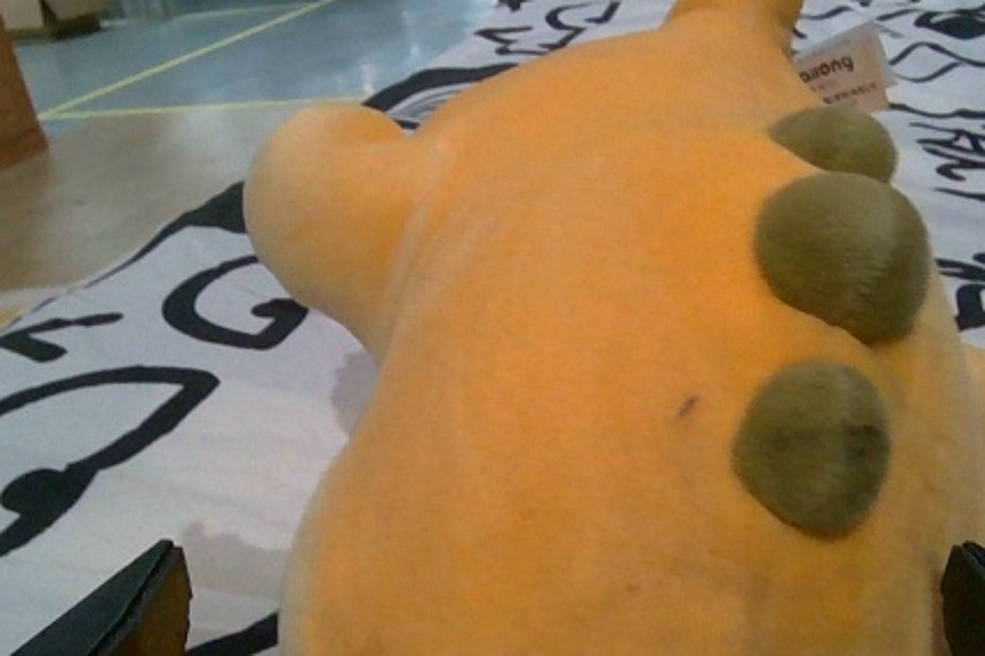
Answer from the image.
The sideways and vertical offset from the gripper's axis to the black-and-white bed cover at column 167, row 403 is 0.108m left and 0.085m down.
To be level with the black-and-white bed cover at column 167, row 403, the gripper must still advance 0.171m.
